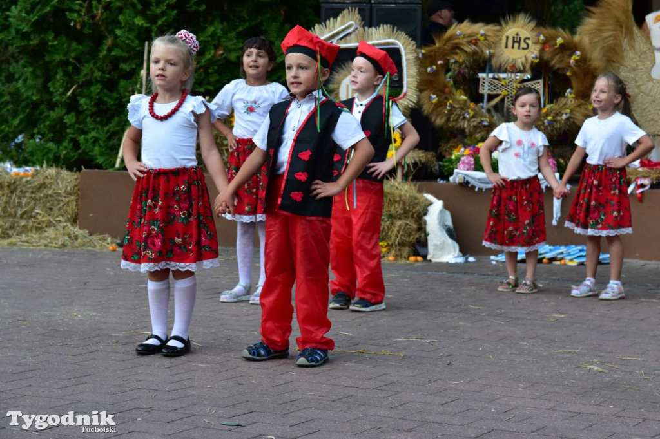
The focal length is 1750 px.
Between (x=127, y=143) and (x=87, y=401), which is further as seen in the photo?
(x=127, y=143)

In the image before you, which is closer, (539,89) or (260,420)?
(260,420)

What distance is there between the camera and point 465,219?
704 inches

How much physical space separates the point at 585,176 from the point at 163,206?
17.5ft

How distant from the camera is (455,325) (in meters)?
11.3

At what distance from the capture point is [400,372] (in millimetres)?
8895

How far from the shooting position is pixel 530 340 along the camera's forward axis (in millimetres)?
10430

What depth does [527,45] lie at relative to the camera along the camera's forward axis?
18.5 m

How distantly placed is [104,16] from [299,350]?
10766 mm

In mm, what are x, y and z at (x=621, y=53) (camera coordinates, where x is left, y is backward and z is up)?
(-3071, -18441, 1754)

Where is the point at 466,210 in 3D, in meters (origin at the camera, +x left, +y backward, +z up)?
(-1.40, -17.88, 0.10)

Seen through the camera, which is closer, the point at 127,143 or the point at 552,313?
the point at 127,143

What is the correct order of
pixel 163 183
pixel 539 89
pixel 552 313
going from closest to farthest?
pixel 163 183 < pixel 552 313 < pixel 539 89

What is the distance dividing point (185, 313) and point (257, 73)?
3.46 metres

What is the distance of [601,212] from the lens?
1360cm

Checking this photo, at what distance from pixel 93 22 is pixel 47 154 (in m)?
1.70

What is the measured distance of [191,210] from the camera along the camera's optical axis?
9503mm

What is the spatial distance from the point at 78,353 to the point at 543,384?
8.25 ft

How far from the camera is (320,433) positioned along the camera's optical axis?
6.91 m

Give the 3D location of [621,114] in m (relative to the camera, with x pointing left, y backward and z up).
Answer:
(-2.30, -13.85, 0.83)

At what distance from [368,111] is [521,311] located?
1.77 meters

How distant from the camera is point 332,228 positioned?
12.8 metres

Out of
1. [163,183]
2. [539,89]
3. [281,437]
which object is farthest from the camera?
[539,89]
